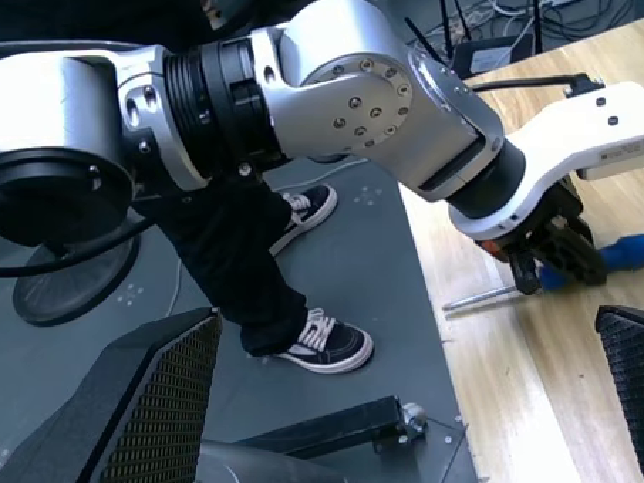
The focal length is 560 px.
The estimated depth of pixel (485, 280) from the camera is 39.1 centimeters.
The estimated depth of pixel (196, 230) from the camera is 94.3 centimeters.
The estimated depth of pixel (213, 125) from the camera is 26.6 centimeters.
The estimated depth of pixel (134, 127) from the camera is 26.4 centimeters.
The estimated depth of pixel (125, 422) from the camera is 6.6 centimeters.
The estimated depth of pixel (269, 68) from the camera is 25.4 centimeters.
